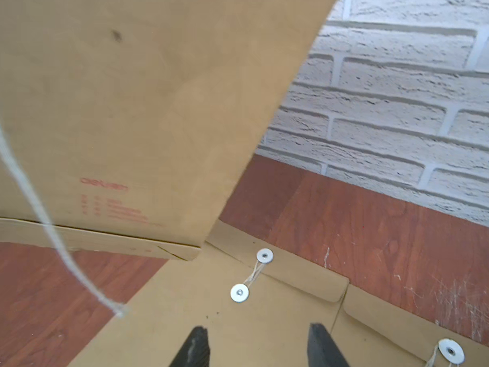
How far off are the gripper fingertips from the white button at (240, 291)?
0.268 m.

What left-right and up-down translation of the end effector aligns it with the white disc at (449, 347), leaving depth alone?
Right by 0.204 m, down by 0.189 m.

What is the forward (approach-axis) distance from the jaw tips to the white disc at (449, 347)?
0.130 m.

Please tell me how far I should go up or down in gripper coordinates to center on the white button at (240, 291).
Down by 0.181 m.

